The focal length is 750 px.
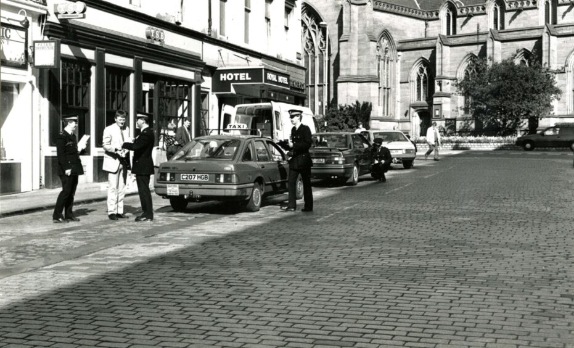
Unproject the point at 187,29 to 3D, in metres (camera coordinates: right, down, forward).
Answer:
(-3.35, -4.89, 25.31)

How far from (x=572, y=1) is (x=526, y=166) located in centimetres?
4550

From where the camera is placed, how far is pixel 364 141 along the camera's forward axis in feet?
74.8

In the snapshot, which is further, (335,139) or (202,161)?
(335,139)

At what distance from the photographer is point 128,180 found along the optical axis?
43.8 ft

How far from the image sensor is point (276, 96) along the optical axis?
31250 mm

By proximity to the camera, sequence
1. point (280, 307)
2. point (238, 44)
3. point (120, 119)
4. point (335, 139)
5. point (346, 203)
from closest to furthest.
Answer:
point (280, 307)
point (120, 119)
point (346, 203)
point (335, 139)
point (238, 44)

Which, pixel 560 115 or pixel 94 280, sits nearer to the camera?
pixel 94 280

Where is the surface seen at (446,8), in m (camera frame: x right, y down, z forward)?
(16.42, -16.96, 77.00)

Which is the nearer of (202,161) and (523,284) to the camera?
(523,284)

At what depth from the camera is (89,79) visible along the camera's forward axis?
19.9m

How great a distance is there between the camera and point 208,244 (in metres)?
9.95

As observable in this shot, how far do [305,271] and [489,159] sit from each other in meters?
31.4

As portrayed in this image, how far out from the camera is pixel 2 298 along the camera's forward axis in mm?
6695

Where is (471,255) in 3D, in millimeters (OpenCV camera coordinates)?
(2181, 966, 8859)

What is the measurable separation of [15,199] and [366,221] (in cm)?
785

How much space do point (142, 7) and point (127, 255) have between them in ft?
50.4

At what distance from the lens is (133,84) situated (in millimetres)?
22203

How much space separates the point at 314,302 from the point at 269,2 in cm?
2723

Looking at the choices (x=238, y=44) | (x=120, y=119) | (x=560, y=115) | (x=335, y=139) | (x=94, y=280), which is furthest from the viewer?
(x=560, y=115)

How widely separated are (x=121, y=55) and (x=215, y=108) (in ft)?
22.6

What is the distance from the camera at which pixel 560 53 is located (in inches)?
2534

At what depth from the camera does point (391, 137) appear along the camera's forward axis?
29781mm
